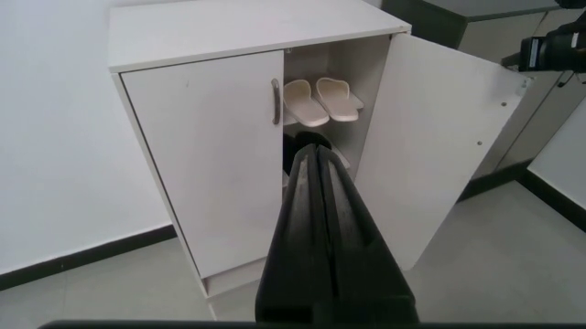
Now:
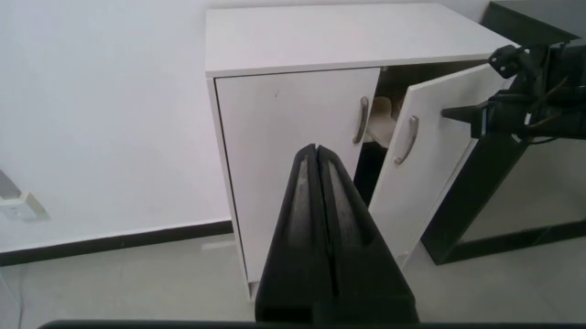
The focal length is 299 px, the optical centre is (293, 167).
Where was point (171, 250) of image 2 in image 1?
[118, 264]
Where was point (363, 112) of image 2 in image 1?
[275, 94]
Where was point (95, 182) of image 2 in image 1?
[16, 204]
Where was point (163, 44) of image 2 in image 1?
[68, 47]
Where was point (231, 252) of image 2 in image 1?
[180, 256]
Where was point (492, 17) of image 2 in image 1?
[388, 0]
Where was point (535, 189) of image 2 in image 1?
hidden
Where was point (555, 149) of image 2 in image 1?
hidden
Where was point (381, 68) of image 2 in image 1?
[284, 50]
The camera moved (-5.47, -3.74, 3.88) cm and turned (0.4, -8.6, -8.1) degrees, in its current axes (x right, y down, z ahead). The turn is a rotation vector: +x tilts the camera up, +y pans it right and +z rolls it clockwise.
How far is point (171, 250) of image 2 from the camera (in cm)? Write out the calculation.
Match in image 1: (118, 264)
Lens distortion: small
Corrected for the turn = (118, 264) rotated by (-0.4, 8.6, 8.1) degrees = (163, 238)
Shift in y = 238 - 250 = -12 px
Pixels from centre = 238 - 167 = 71 px
Depth = (focal length * move down - pixels from centre * move ahead) / shift = (299 * (-3.74) - 71 * 3.88) / (-12) = (-1118.26 - 275.48) / (-12) = -1393.74 / (-12) = 116.1 cm
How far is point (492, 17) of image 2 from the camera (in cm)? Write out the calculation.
Match in image 1: (388, 0)
Lens distortion: small
Corrected for the turn = (388, 0) rotated by (-0.4, 8.6, 8.1) degrees = (464, 11)
Shift in x = 464 - 492 = -28 px
Pixels from centre = 464 - 293 = 171 px
Depth = (focal length * move right - pixels from centre * move ahead) / shift = (299 * (-5.47) - 171 * 3.88) / (-28) = (-1635.53 - 663.48) / (-28) = -2299.01 / (-28) = 82.1 cm
